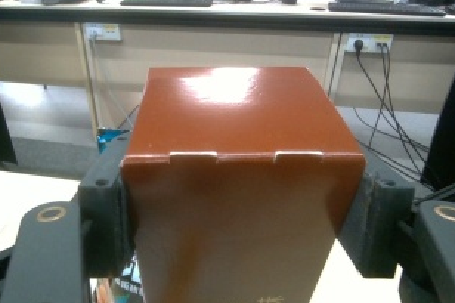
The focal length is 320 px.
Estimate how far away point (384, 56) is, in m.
1.32
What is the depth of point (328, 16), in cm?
90.5
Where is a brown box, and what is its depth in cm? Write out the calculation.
Pixel: (244, 163)
Opposite edges: (127, 186), (356, 186)
Size in pixels = 356 - 127 = 229 px
True size ≈ 5.3 cm
Depth = focal length * true size / size in pixels = 320 * 5.3 / 229 = 7.4 cm
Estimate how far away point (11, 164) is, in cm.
140.7
